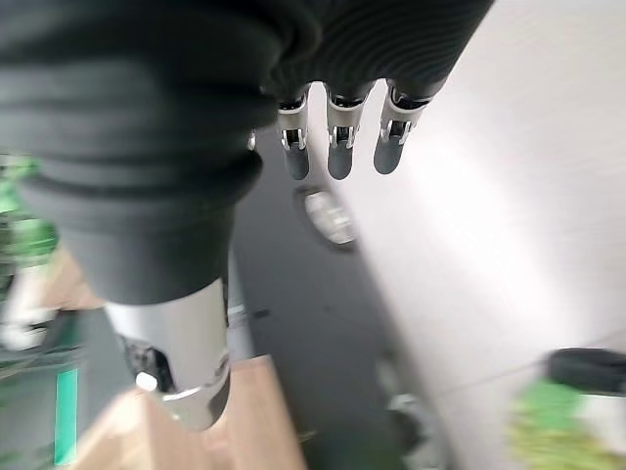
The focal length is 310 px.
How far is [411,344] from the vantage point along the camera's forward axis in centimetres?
71.1

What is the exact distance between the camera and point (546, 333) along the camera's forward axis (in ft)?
1.803

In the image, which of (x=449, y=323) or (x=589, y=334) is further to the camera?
(x=449, y=323)

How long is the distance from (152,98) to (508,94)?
2.622 feet

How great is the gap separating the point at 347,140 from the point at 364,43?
102 millimetres

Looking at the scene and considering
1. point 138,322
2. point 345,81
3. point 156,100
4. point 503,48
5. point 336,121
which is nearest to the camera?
point 156,100

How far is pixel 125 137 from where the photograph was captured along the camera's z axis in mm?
44

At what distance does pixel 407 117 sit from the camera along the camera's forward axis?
0.142 metres

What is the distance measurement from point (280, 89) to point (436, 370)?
0.709 m

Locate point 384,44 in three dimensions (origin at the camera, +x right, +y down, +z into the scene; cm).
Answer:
(2.2, -5.2, 7.8)

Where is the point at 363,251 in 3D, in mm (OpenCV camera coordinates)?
(174, 0, 816)

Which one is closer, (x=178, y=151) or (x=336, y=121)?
(x=178, y=151)

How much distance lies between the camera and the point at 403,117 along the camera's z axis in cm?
14.2

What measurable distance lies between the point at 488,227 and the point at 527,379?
0.292 metres

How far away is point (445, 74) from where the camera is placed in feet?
0.351

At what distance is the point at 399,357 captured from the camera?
2.232ft

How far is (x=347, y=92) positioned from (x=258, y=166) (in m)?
0.089

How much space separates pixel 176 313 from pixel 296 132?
5.30 inches

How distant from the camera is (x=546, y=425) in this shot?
1.743 feet

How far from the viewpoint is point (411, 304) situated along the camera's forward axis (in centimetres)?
72.2

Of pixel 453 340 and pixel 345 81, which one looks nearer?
pixel 345 81

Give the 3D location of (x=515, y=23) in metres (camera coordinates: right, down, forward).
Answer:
(0.452, -0.472, 0.632)

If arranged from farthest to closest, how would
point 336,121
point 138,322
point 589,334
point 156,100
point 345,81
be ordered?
point 589,334 → point 336,121 → point 345,81 → point 138,322 → point 156,100
